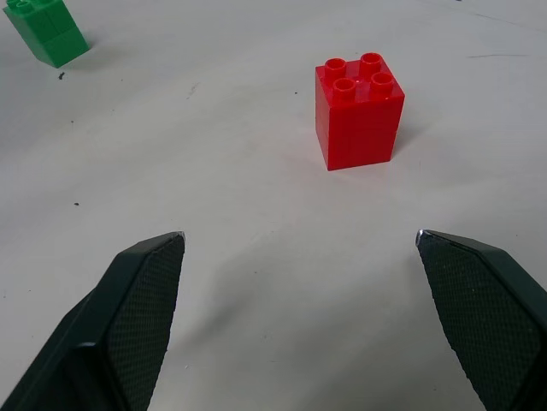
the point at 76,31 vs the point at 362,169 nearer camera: the point at 362,169
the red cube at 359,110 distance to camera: 0.136 meters
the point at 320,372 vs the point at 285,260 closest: the point at 320,372
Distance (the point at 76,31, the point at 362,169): 0.235 meters
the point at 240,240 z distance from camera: 0.139 meters
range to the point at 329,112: 0.135 meters
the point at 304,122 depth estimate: 0.180 meters
